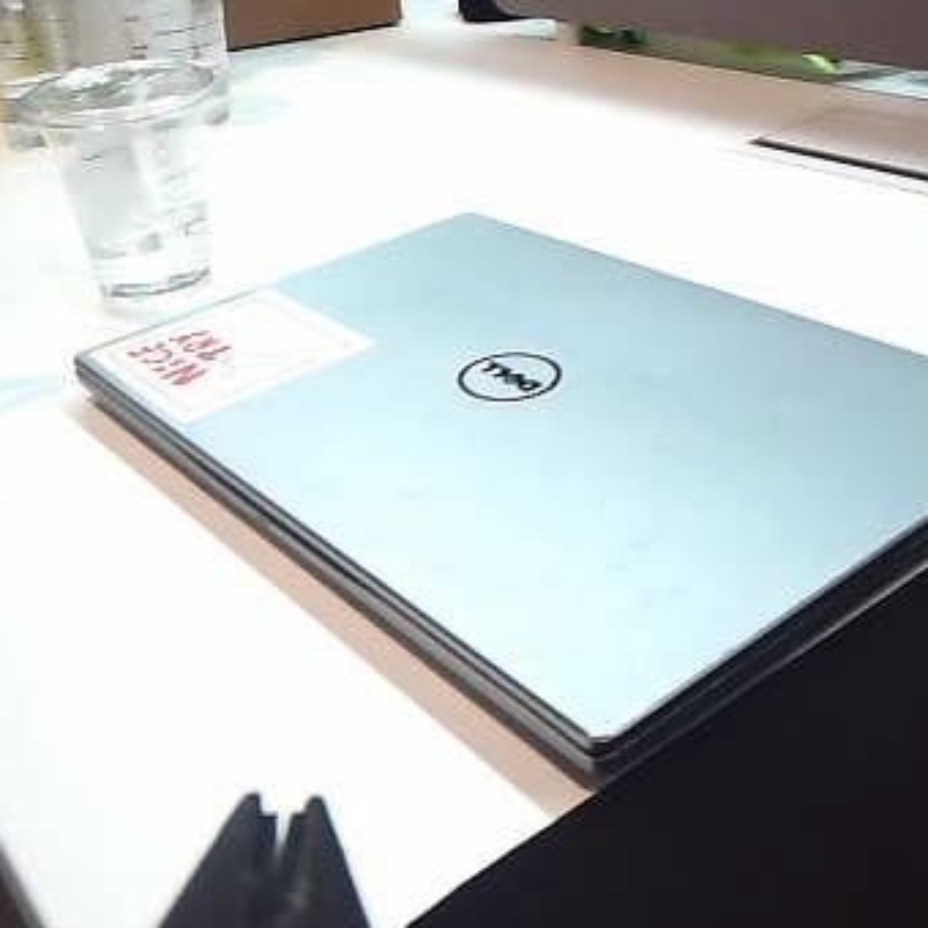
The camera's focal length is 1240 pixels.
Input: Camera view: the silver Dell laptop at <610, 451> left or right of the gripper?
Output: right
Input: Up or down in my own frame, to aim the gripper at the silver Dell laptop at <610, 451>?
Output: down
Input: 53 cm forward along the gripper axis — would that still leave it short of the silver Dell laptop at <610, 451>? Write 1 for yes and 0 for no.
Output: 0
